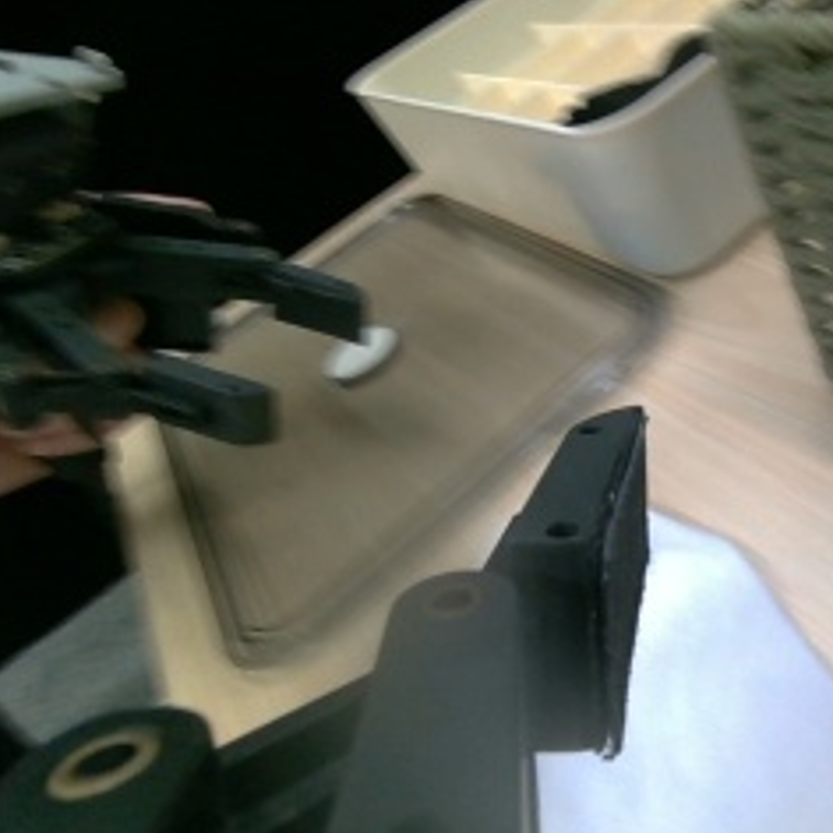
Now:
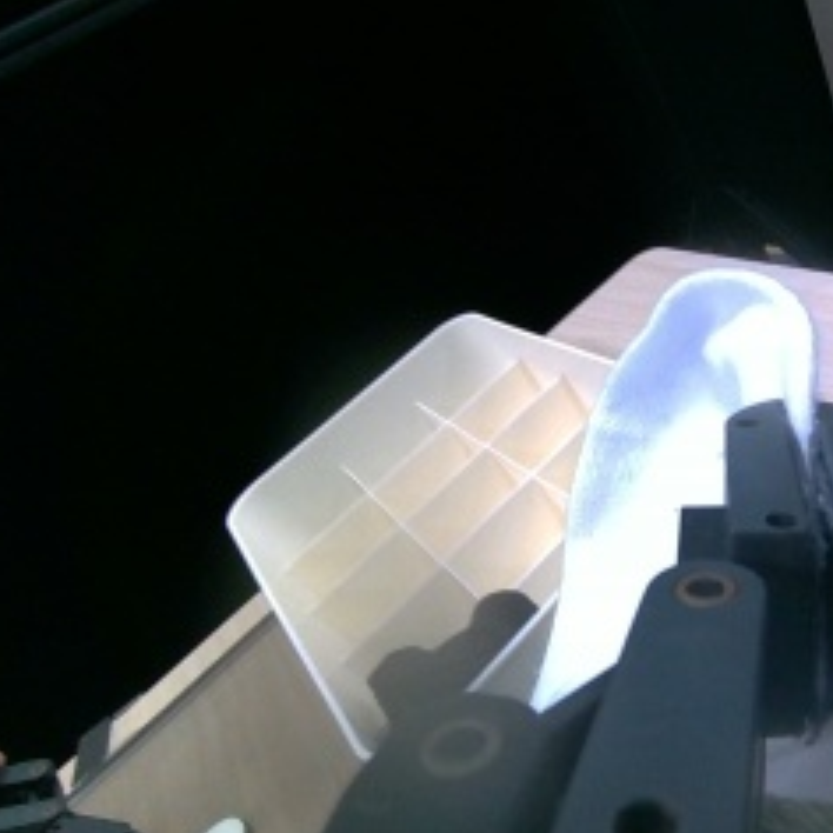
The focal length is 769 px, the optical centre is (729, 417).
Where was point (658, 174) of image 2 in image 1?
out of view
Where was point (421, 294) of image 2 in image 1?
hidden
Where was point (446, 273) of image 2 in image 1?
hidden
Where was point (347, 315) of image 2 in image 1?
hidden
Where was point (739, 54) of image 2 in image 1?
out of view
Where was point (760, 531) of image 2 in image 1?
on the gripper
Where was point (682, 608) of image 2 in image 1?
on the gripper
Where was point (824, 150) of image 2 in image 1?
out of view
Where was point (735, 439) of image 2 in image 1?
out of view
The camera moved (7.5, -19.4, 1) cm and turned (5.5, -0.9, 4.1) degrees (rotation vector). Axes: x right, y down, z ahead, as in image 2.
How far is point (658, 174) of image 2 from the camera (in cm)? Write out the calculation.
Same point in image 1: out of view, so can't triangulate
Depth by eye ≈ 160.4 cm
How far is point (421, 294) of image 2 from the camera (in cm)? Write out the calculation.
Same point in image 1: hidden, so can't triangulate
Depth by eye ≈ 137.7 cm
